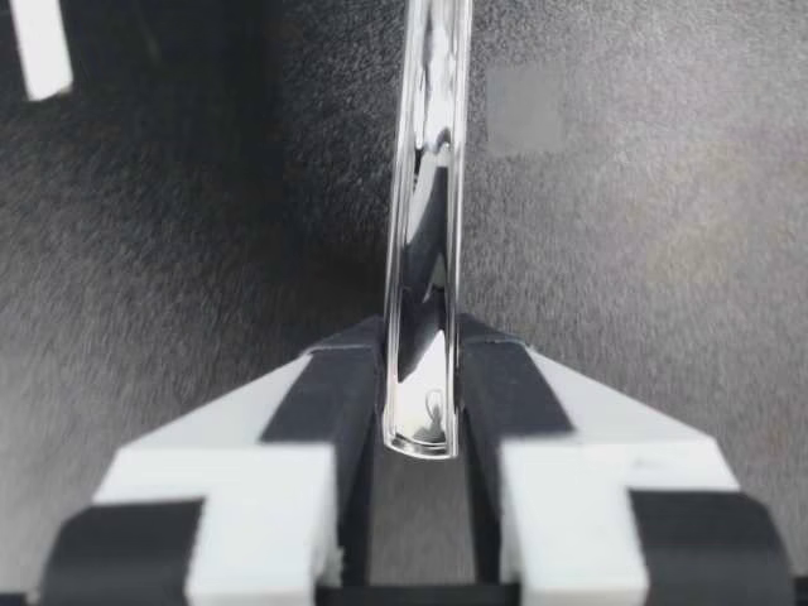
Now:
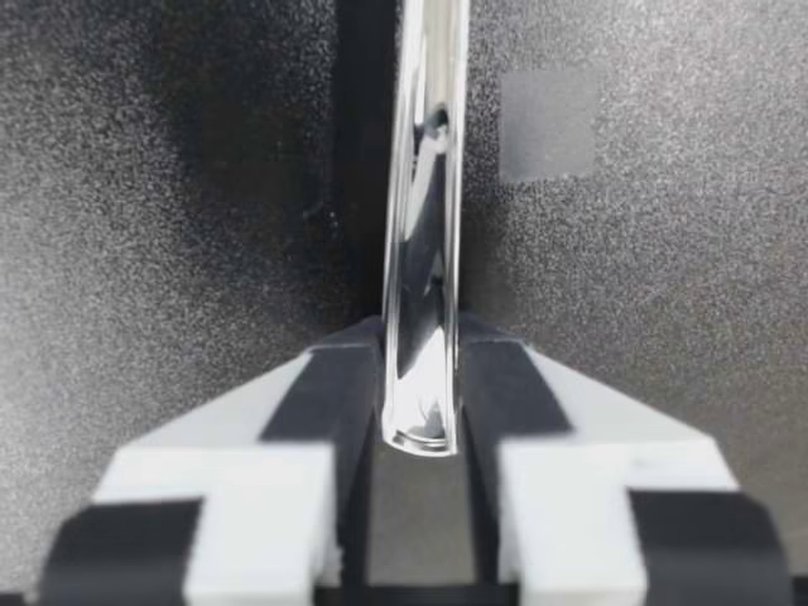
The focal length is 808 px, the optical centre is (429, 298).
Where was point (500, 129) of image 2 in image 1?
[483, 112]
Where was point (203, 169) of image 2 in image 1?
[255, 143]
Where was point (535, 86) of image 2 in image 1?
[509, 77]
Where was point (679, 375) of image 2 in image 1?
[651, 333]
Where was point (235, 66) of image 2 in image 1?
[281, 61]
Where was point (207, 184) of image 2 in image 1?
[258, 155]
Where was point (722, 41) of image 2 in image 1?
[650, 40]
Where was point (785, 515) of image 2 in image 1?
[766, 483]
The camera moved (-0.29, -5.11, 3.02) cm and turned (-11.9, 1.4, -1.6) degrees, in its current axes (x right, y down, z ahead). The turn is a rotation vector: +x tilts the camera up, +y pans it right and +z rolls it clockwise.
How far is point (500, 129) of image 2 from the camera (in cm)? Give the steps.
In image 1: (483, 112)
Lens distortion: small
Corrected for the turn = (483, 112) rotated by (11.9, -1.4, 1.6) degrees = (474, -75)
Disparity in y = -75 - 129 = -204 px
Pixels from centre = -75 - 298 = -373 px
Depth = (focal length * move down - pixels from centre * move ahead) / disparity = (808 * (-5.11) - (-373) * 3.02) / (-204) = (-4128.88 - (-1126.46)) / (-204) = -3002.42 / (-204) = 14.7 cm
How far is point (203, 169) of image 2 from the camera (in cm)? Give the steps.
In image 1: (255, 143)
Lens distortion: small
Corrected for the turn = (255, 143) rotated by (11.9, -1.4, 1.6) degrees = (229, -48)
Disparity in y = -48 - 169 = -217 px
Pixels from centre = -48 - 298 = -346 px
Depth = (focal length * move down - pixels from centre * move ahead) / disparity = (808 * (-5.11) - (-346) * 3.02) / (-217) = (-4128.88 - (-1044.92)) / (-217) = -3083.96 / (-217) = 14.2 cm
